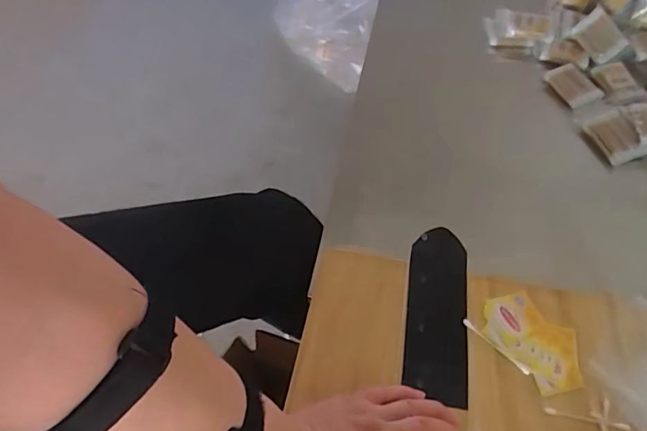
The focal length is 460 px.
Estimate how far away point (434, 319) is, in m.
0.47
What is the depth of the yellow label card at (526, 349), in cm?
45.2
